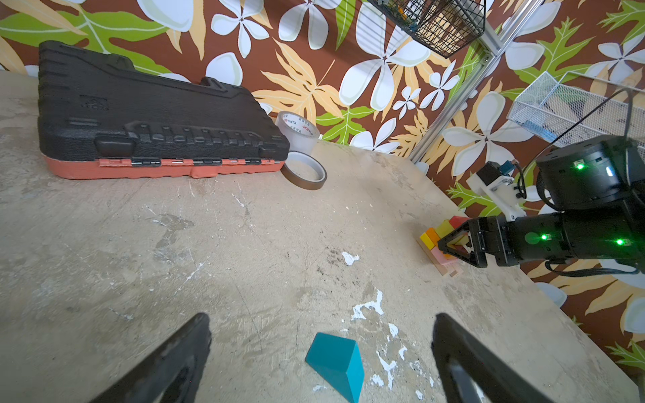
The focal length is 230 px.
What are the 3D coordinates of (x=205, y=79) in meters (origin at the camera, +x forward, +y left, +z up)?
(0.387, 0.197, 0.192)

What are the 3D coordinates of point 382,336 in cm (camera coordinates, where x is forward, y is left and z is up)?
(26.2, -7.2, -14.9)

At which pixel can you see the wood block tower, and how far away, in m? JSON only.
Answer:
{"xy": [436, 240], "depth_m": 0.411}

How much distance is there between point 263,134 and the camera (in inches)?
13.40

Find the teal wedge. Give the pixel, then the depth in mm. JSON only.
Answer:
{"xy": [335, 359], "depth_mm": 200}

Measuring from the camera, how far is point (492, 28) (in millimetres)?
607

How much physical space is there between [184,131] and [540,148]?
0.84 m

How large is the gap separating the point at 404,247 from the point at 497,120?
0.58 m

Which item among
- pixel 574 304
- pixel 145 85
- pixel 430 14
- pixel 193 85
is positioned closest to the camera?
pixel 145 85

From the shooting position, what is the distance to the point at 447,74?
0.69 metres

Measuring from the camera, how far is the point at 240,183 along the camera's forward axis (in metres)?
0.33

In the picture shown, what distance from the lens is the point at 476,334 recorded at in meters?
0.34

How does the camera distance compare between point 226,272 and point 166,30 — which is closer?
point 226,272

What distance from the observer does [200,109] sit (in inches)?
12.37

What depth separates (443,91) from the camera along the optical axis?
736 mm

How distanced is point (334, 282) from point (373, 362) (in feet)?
0.29

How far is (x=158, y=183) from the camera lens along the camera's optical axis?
0.881 ft

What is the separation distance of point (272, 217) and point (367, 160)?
0.40 m

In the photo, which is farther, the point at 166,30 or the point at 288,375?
the point at 166,30
